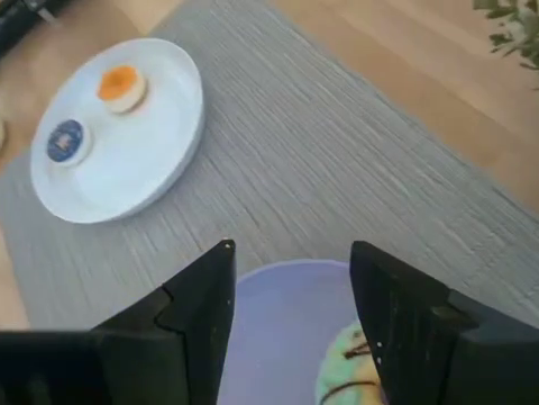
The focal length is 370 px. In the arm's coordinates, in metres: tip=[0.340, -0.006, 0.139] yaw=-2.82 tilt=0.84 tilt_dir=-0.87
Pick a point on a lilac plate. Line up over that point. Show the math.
Lilac plate: pixel (294, 307)
Going straight down, the gripper lands at: (367, 318)
Gap right in the image ≈ -0.046 m
Gap up in the image ≈ 0.008 m
Image right, in the arm's axes = (cos(yaw), sin(yaw)) = (cos(-2.82), sin(-2.82)) = (-0.949, -0.316)
Image up, in the arm's axes = (-sin(yaw), cos(yaw)) = (0.316, -0.949)
Move = gap right × image right + gap up × image up = -0.046 × (-0.949, -0.316) + 0.008 × (0.316, -0.949) = (0.046, 0.007) m
Goal = tip + move = (0.340, -0.006) + (0.046, 0.007) = (0.386, 0.001) m
Distance to move = √(0.046² + 0.007²) = 0.047 m
Lined up before the move (within 0.02 m)? 0.047 ≥ 0.02, so no
